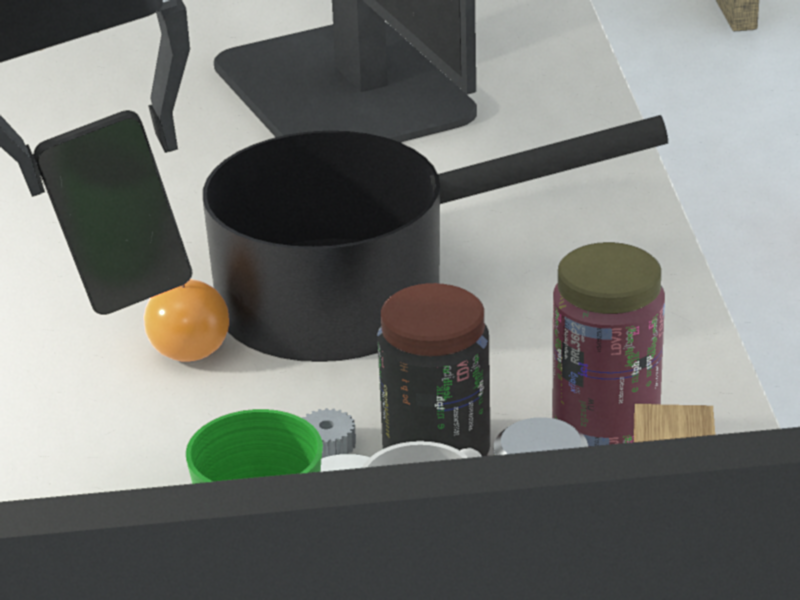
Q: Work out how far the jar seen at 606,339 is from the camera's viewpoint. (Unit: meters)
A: 1.33 m
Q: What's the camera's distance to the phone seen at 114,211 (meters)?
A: 1.34 m
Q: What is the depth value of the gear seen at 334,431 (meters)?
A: 1.44 m
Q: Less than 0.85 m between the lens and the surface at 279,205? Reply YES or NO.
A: NO
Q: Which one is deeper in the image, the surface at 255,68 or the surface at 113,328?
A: the surface at 255,68
